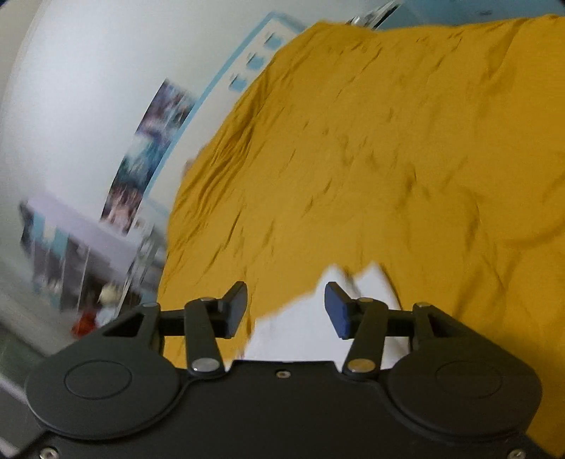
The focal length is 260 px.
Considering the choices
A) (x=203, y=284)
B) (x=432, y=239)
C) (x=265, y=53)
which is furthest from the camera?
(x=265, y=53)

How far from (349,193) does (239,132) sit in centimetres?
99.9

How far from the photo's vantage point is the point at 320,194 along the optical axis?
0.445m

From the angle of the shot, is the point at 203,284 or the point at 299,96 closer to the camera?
the point at 203,284

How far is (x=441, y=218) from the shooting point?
0.704 feet

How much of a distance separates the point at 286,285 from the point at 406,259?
7.95 inches

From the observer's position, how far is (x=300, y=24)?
1.247m

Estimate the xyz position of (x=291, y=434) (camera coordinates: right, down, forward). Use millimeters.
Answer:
(2, 40, 39)

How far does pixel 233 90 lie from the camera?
140.0cm

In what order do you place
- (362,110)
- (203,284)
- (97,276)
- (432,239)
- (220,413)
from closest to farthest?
(220,413) → (432,239) → (362,110) → (203,284) → (97,276)

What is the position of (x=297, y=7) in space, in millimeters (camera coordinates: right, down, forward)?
(90, -1378, 1187)

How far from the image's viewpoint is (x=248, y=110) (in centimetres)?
120.2

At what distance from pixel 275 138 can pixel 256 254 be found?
22.87 inches

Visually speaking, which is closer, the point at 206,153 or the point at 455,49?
the point at 455,49

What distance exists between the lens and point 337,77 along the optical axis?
730 mm

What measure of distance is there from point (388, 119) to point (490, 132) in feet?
0.682

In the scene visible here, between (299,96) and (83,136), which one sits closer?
(299,96)

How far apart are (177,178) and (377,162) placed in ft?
5.214

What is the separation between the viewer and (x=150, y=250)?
1.633 metres

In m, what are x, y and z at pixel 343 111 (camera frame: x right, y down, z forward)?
(0.142, -0.276, 0.555)

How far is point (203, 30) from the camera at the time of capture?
1210mm

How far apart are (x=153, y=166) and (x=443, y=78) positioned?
1.754 metres

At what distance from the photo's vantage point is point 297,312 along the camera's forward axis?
320 millimetres
